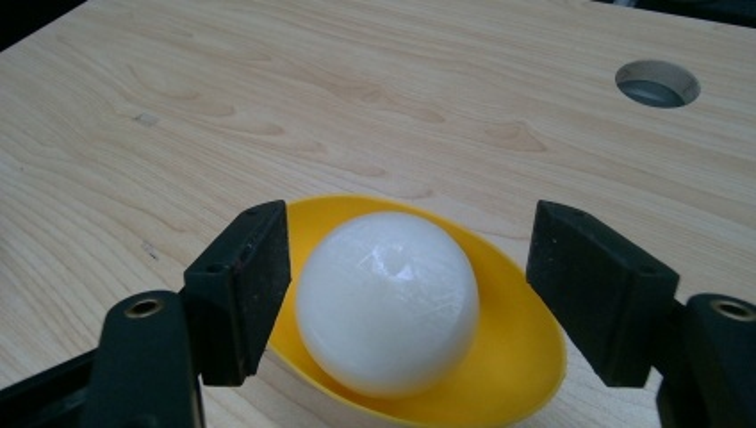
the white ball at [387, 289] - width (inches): 2.5
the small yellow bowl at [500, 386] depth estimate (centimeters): 13.2
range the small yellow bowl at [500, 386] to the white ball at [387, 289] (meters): 0.051
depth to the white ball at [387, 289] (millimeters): 129
